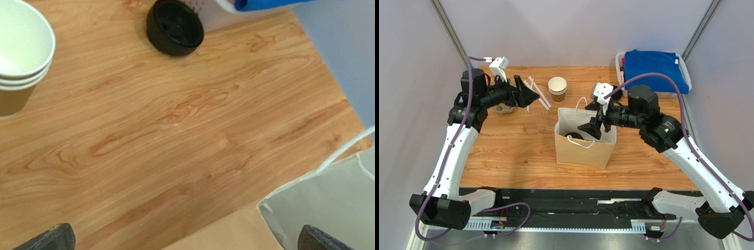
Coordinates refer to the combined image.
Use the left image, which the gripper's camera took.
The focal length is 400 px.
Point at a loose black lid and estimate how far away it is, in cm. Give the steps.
Pixel: (174, 26)
Edge pixels: (151, 6), (195, 50)
Span in pixels = sqrt((195 - 151)^2 + (50 - 6)^2) = 62 px
True span: about 8.8 cm
Depth = focal length * true span / span in pixels = 400 * 8.8 / 62 = 56.8 cm
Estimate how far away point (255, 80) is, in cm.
69.5
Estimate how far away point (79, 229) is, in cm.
46.2
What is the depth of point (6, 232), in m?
0.423
